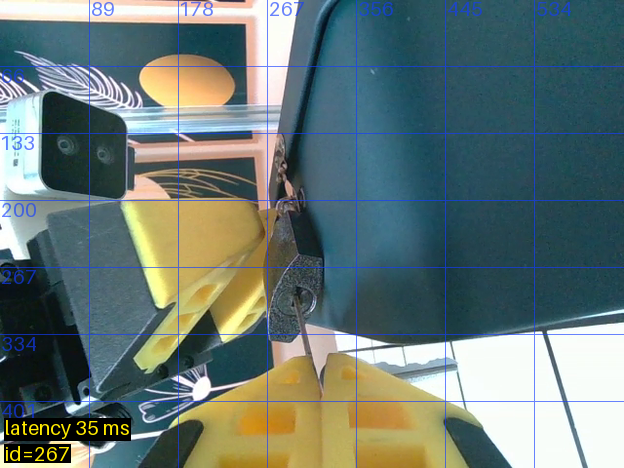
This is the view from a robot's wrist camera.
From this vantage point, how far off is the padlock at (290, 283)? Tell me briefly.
Roughly 11.4cm.

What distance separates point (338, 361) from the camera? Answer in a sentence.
I'd say 8.5cm.

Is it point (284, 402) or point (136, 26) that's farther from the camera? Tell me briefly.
Point (136, 26), by depth.

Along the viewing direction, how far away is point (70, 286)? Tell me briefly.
Maybe 11.8cm.

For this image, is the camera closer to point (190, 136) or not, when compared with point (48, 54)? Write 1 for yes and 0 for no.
0

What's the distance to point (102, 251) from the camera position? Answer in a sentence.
That's 11.5cm.

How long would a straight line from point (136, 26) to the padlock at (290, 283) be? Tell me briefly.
67.7cm

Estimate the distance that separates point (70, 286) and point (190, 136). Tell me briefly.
Roughly 78.2cm in a straight line.

